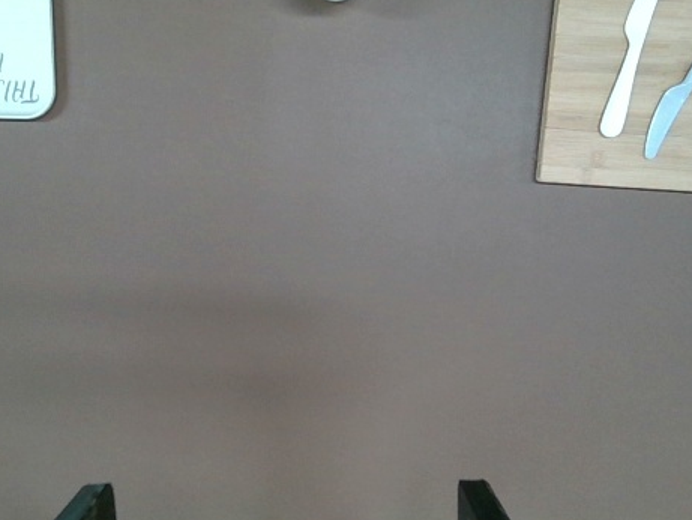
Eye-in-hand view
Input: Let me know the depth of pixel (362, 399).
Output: 67.2 cm
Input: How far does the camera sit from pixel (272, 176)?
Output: 64.3 cm
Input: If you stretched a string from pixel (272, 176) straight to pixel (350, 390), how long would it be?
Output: 25.9 cm
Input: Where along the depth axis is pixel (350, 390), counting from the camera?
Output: 67.1 cm
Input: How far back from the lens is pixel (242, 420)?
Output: 67.9 cm
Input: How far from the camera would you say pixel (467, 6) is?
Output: 61.6 cm
